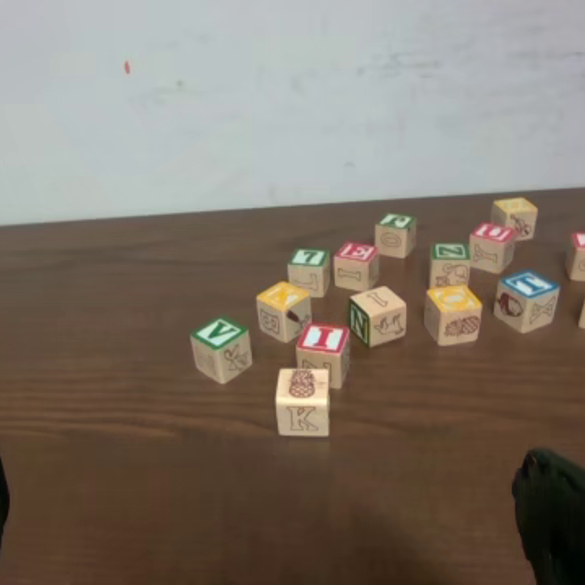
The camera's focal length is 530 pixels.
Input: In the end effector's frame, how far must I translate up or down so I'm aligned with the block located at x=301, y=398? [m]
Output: 0.116 m down
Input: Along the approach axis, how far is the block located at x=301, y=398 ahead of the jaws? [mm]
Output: 175 mm
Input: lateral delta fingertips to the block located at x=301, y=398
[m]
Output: 0.027 m right
